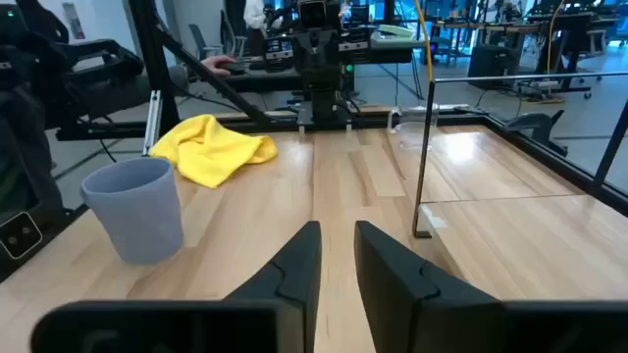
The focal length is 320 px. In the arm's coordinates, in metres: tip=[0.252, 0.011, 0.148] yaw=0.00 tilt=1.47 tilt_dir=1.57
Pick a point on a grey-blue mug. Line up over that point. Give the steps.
Grey-blue mug: pixel (135, 208)
Spot straight below the gripper: below the picture
Error right in the picture ~ -0.192 m
Error up in the picture ~ 0.182 m
Picture right, in the arm's axes = (cos(yaw), sin(yaw)) = (cos(0.00), sin(0.00)) = (1.000, 0.000)
Picture up, in the arm's axes = (-sin(yaw), cos(yaw)) = (0.000, 1.000)
Move = error right * picture right + error up * picture up = -0.192 * (1.000, 0.000) + 0.182 * (0.000, 1.000) = (-0.192, 0.182) m
Goal = tip + move = (0.252, 0.011) + (-0.192, 0.182) = (0.060, 0.193) m
Length of the move = sqrt((-0.192)**2 + 0.182**2) = 0.265 m
Lined up before moving (within 0.02 m)? 0.265 >= 0.02, so no
